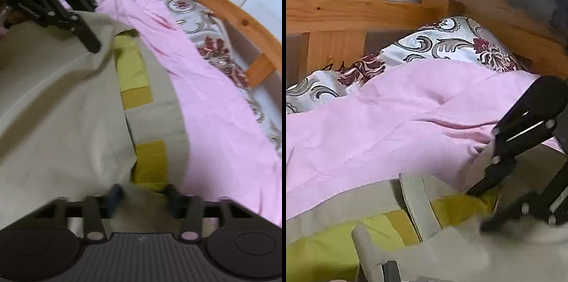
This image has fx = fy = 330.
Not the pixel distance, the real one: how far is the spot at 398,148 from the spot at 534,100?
Straight line: 15.5 centimeters.

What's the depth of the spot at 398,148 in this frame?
Somewhere near 35.9 centimeters.

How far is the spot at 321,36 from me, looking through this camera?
Estimated at 44.7 centimeters.

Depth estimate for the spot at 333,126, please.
It's about 37.4 centimeters away.

